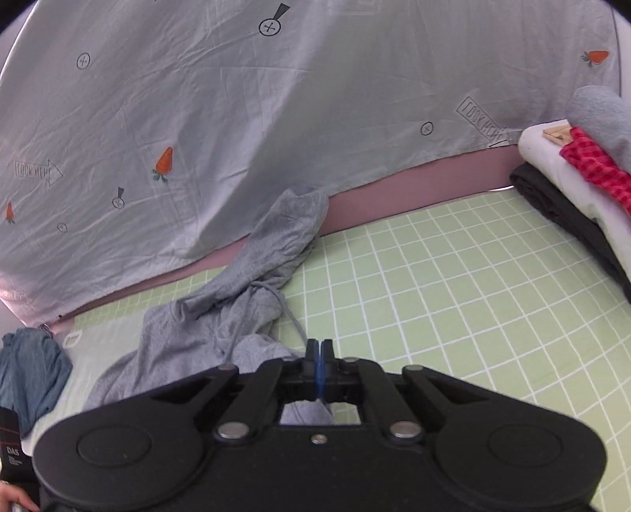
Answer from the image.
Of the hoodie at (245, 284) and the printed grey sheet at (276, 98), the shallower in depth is the printed grey sheet.
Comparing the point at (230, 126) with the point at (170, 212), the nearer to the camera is the point at (230, 126).
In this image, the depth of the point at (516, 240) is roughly 370 millimeters.
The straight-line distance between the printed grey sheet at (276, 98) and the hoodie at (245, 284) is 273 millimeters.
